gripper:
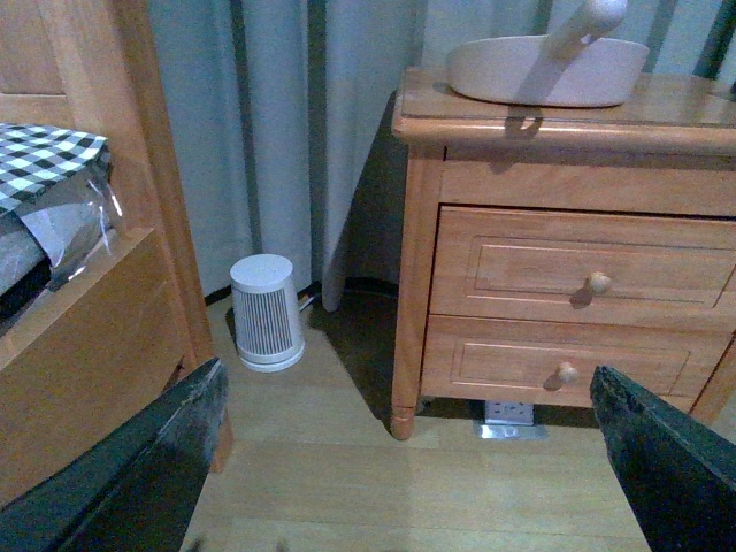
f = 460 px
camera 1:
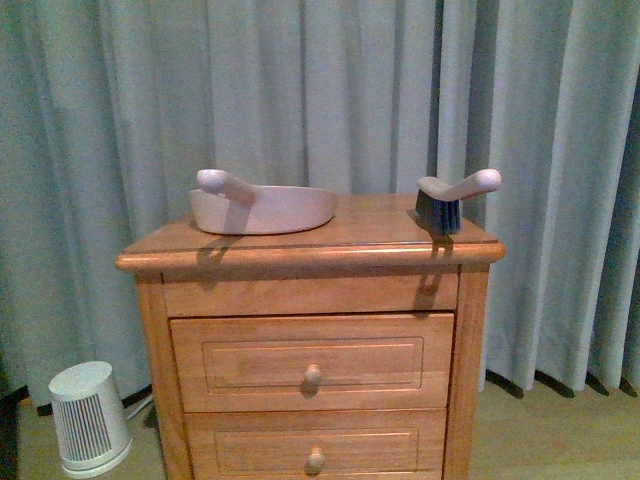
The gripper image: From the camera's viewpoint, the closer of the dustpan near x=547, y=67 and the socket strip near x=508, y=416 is the dustpan.
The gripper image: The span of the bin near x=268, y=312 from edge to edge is 0.115 m.
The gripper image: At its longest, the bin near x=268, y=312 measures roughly 0.220 m.
